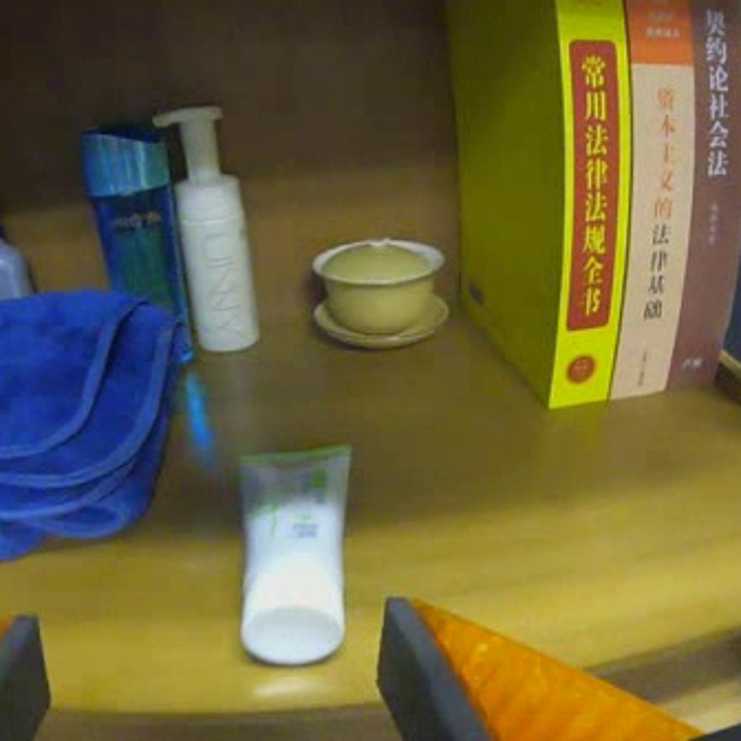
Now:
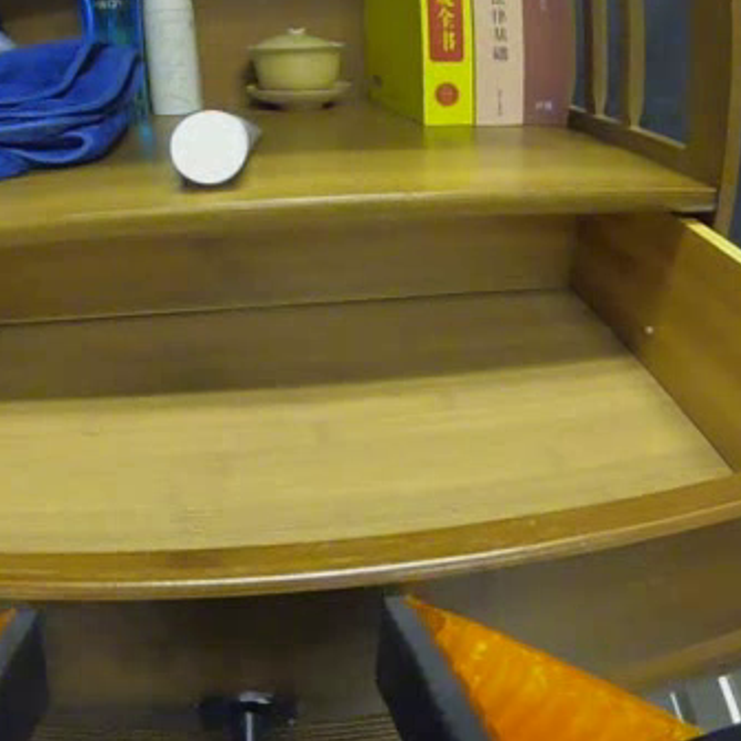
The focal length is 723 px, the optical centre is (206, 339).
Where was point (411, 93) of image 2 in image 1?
[533, 354]
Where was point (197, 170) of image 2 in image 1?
[277, 642]
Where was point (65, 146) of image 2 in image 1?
[90, 518]
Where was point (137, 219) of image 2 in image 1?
[203, 716]
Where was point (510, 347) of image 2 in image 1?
hidden
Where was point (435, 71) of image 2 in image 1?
[571, 341]
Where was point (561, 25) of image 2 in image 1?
[729, 260]
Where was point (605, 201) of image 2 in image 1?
out of view
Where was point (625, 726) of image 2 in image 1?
on the gripper
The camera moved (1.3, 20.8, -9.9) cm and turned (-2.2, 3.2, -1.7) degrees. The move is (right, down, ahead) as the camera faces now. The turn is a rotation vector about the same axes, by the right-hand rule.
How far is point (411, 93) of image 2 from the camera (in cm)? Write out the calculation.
In image 1: (533, 354)
Lens distortion: too large to triangulate
Estimated depth ≈ 49.5 cm
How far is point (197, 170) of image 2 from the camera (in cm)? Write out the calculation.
In image 1: (277, 642)
Lens distortion: too large to triangulate
Estimated depth ≈ 33.8 cm
